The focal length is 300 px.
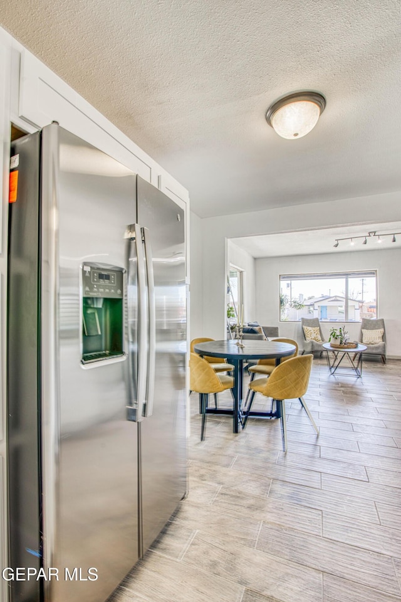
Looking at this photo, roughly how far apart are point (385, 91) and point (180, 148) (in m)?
1.56

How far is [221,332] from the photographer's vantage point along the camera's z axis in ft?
15.2

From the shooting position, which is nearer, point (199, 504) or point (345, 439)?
point (199, 504)

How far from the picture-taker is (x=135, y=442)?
4.30ft

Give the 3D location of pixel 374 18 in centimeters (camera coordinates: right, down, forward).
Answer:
(84, -137, 143)

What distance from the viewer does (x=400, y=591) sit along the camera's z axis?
1297 millimetres

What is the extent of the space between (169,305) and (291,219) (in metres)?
3.19

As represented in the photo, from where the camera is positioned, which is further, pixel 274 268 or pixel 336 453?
pixel 274 268

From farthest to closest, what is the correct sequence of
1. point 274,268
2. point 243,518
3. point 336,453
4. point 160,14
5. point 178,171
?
point 274,268, point 178,171, point 336,453, point 243,518, point 160,14

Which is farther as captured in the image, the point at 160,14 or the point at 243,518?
the point at 243,518

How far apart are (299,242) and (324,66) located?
497 cm

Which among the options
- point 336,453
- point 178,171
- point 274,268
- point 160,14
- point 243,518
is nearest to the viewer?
point 160,14

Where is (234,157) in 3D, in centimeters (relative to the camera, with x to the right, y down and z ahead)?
(32, -135, 279)

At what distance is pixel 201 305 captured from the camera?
473cm

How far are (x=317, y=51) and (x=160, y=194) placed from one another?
3.81 ft

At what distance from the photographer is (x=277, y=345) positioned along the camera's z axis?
325cm

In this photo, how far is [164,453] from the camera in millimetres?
1537

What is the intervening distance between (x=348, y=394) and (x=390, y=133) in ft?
10.8

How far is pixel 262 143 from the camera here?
256 cm

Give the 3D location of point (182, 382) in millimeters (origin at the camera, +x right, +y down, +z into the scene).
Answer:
(-109, 479, 1748)

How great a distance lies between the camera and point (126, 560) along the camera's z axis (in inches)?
50.1

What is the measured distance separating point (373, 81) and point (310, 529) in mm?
2686

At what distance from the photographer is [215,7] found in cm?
138
